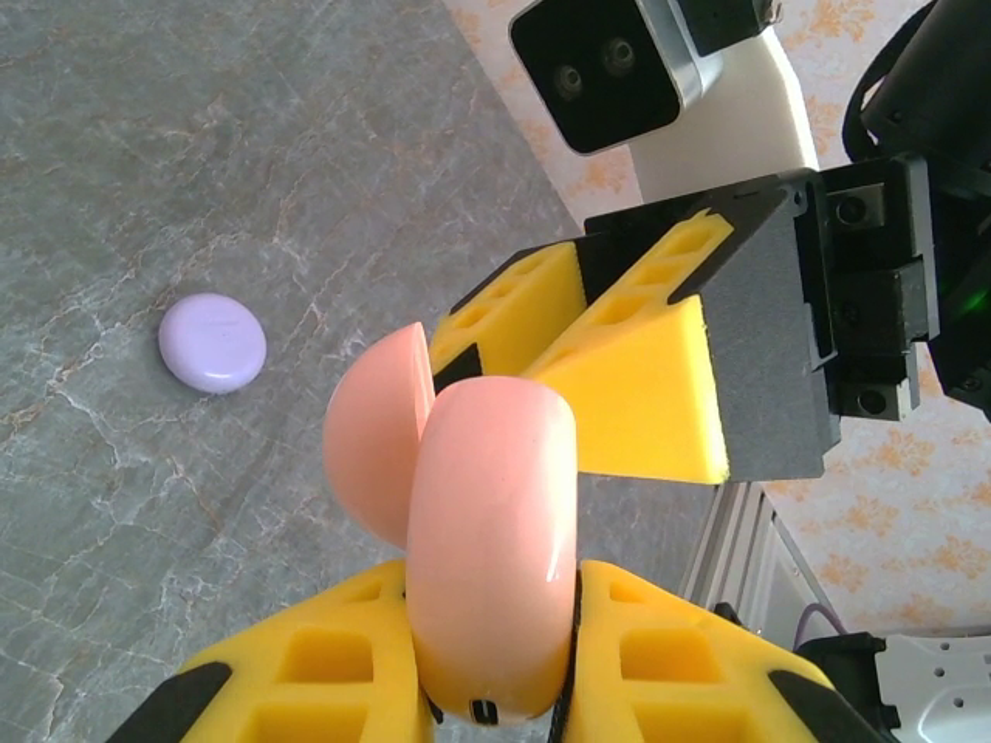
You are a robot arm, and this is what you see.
**Question:** Quick one: is the lilac case located at (214, 342) under 0.1 metres wide?
**Answer:** Yep

**Question:** Nearer to camera: the lilac case located at (214, 342), or the pink case located at (488, 573)?
**Answer:** The pink case

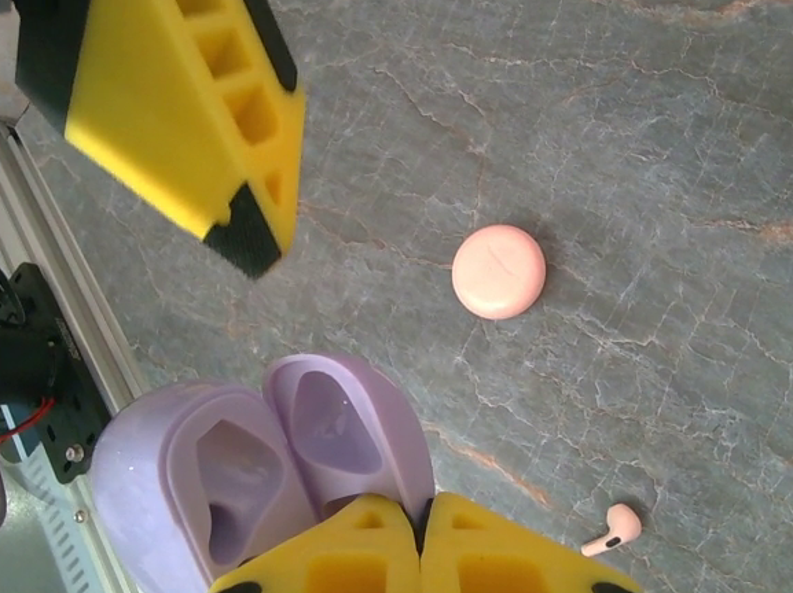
**Question:** Quick one: is the pink case located at (498, 271) under 0.076 metres wide?
**Answer:** Yep

